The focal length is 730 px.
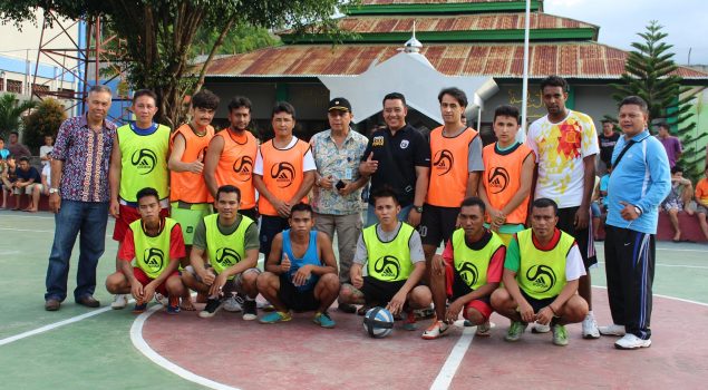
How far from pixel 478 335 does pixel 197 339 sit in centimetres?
224

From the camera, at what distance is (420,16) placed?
82.5 feet

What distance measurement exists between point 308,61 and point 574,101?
26.0ft

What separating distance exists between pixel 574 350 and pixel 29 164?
15.2 metres

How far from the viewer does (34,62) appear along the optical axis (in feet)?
116

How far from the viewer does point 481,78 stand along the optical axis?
50.9ft

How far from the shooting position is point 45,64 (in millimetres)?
36438

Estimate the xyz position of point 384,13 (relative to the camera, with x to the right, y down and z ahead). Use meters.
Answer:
(1.05, -6.32, 25.52)

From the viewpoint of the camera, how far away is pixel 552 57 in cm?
2072

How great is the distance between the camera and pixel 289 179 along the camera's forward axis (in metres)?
6.64

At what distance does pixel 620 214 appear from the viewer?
18.8 ft

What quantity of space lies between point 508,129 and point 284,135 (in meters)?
2.02

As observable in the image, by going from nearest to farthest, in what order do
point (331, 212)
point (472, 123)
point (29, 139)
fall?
1. point (331, 212)
2. point (472, 123)
3. point (29, 139)

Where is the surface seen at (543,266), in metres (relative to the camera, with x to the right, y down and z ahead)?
(1.47, 0.56, 5.69)

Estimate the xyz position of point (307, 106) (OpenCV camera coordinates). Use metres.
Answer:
(-1.47, -2.78, 22.94)

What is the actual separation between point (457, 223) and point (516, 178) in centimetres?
61

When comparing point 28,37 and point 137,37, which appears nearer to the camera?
point 137,37

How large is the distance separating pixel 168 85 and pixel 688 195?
10.9 meters

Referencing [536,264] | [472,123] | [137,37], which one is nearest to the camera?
[536,264]

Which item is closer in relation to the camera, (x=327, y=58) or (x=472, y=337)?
(x=472, y=337)

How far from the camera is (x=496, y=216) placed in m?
6.01

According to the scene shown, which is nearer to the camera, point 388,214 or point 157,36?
point 388,214

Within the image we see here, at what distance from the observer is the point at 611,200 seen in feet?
19.2
